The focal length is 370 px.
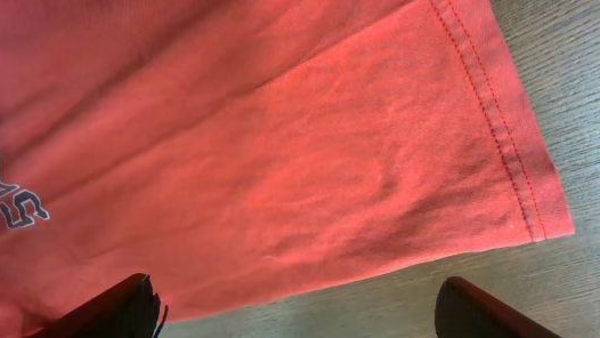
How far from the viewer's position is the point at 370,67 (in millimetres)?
181

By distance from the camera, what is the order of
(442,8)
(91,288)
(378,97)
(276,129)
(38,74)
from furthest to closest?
(91,288) > (38,74) > (276,129) > (378,97) > (442,8)

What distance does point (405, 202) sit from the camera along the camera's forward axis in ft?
0.69

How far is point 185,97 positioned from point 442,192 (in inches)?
6.12

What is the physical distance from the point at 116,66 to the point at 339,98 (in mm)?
135

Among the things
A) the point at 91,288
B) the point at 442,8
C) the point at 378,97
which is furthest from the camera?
the point at 91,288

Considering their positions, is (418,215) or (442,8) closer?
(442,8)

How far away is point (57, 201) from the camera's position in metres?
0.29

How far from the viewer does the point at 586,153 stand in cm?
17.4

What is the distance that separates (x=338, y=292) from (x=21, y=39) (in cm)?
26.3

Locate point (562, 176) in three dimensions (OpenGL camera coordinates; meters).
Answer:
(0.129, -0.004, -0.182)

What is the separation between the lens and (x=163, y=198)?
0.26m

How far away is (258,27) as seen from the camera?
18.6 cm

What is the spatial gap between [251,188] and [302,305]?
100 millimetres

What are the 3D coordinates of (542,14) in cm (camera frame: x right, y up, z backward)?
(10.2, 6.5, -15.3)

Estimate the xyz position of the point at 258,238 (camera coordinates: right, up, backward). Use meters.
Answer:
(-0.028, -0.047, -0.253)

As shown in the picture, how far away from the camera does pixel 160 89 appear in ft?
0.71

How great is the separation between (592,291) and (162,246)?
277 mm

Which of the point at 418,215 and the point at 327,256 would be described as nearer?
the point at 418,215

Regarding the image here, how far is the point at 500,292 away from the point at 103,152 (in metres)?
0.27

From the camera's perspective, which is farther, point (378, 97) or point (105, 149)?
point (105, 149)

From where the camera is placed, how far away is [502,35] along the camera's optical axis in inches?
6.32

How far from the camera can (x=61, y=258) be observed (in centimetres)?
32.5
